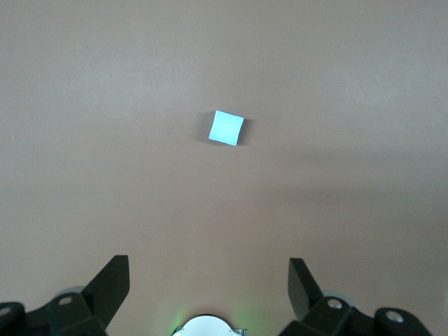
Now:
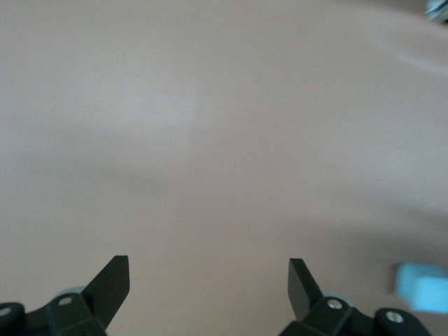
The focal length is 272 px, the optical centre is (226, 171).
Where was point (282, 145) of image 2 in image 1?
[345, 75]
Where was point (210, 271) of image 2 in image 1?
[298, 203]
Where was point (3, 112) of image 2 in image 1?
[63, 99]
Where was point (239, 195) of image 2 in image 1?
[313, 129]
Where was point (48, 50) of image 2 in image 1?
[97, 26]
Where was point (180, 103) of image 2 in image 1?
[244, 54]
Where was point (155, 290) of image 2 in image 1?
[250, 231]
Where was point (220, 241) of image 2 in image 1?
[302, 174]
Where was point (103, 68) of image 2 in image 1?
[160, 34]
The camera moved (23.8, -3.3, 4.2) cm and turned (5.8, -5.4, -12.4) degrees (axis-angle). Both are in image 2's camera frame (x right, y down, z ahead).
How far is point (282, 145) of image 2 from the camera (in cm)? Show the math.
Match in image 1: (345, 75)
Lens distortion: small
Corrected for the turn = (345, 75) rotated by (-5.8, 5.4, 12.4) degrees = (389, 132)
Shift in x = 389 − 282 = 107 px
Pixels from centre = 389 − 226 = 163 px
Depth = (focal length × move right − pixels from centre × move ahead) / shift = (272 × 23.8 − 163 × 4.2) / 107 = (6473.6 − 684.6) / 107 = 5789 / 107 = 54.1 cm
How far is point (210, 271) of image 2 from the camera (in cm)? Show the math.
Match in image 1: (298, 203)
Lens distortion: small
Corrected for the turn = (298, 203) rotated by (-5.8, 5.4, 12.4) degrees = (316, 251)
Shift in x = 316 − 210 = 106 px
Pixels from centre = 316 − 226 = 90 px
Depth = (focal length × move right − pixels from centre × move ahead) / shift = (272 × 23.8 − 90 × 4.2) / 106 = (6473.6 − 378) / 106 = 6095.6 / 106 = 57.5 cm
